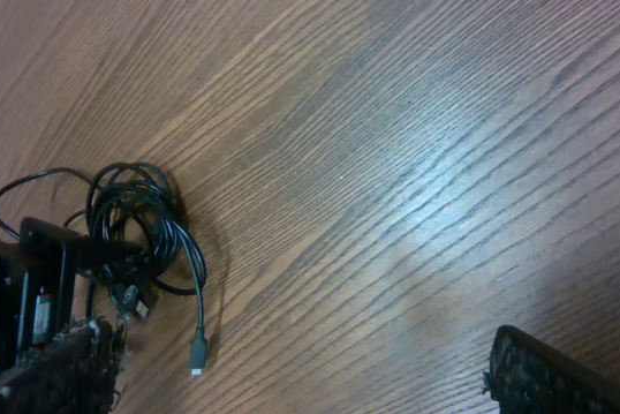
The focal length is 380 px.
> Tell me the sideways distance I'd have to cover to line up with the plug at (197, 351). [inches]
Left 3.6 in
> Up or down, in the image from the gripper's camera, to point the fingers at the plug at (197, 351)?
Down
